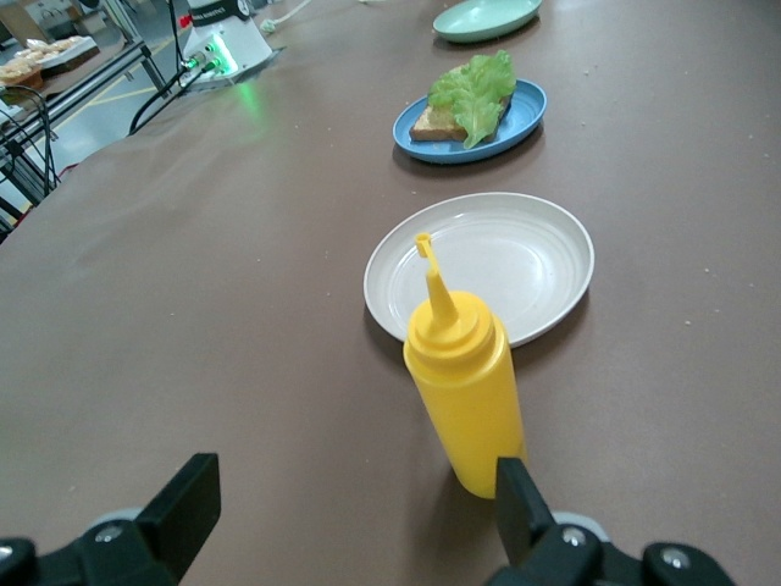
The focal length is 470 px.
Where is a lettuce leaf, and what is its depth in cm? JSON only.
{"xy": [470, 90], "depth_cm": 60.0}
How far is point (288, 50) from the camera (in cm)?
111.6
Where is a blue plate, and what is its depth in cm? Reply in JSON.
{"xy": [521, 119], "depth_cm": 59.6}
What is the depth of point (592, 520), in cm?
27.1
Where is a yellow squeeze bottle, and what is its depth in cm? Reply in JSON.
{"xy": [457, 347], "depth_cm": 19.8}
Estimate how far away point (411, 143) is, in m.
0.621
